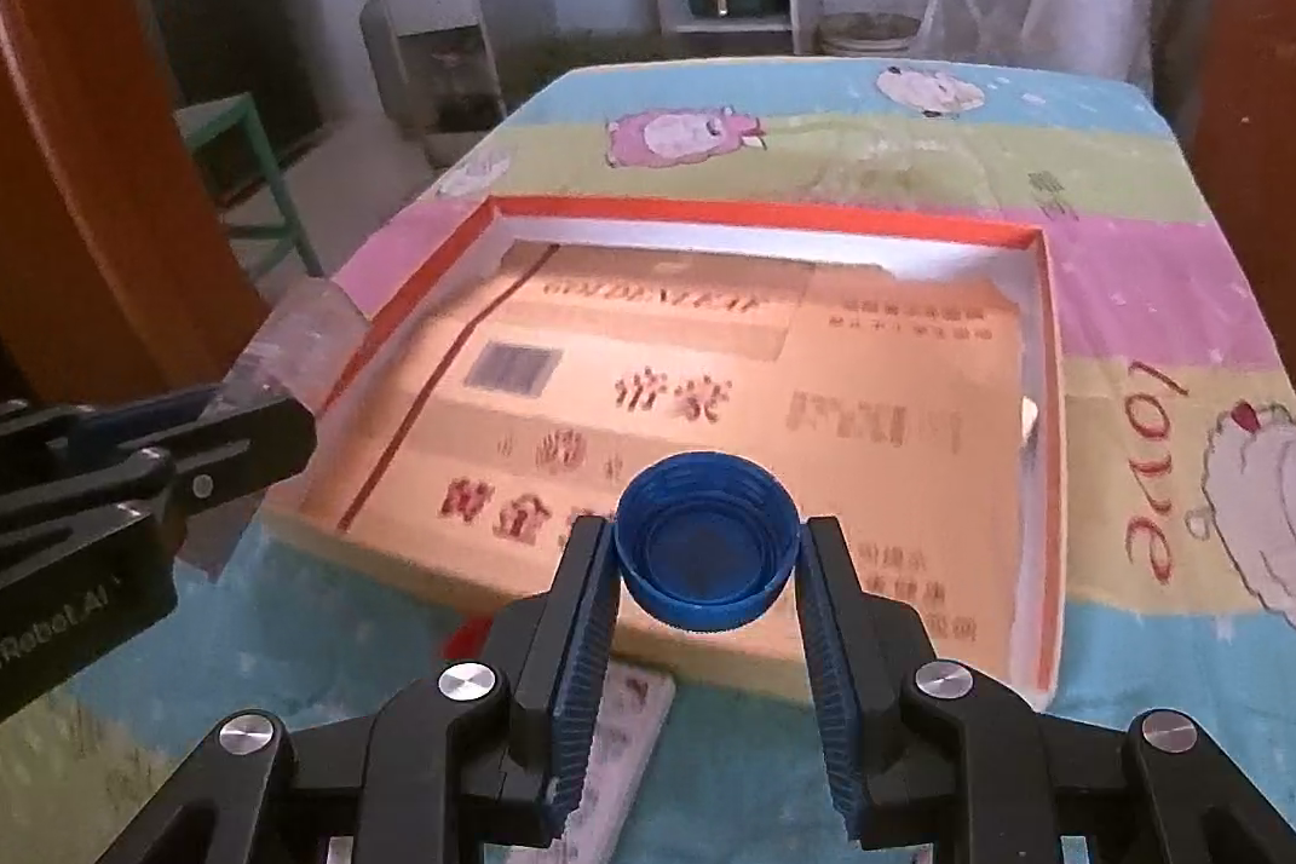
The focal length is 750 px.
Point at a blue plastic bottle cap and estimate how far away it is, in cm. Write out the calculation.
Pixel: (702, 529)
Opposite edges: (707, 451), (707, 631)
Size in pixels = 631 - 451 = 180 px
Real size ≈ 3.0 cm
Distance = focal length * real size / size in pixels = 750 * 3.0 / 180 = 12.5 cm
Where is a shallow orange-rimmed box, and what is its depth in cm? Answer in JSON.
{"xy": [870, 353], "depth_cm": 31.0}
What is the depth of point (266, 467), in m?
0.145
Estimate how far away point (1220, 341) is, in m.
0.298
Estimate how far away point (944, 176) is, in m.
0.435
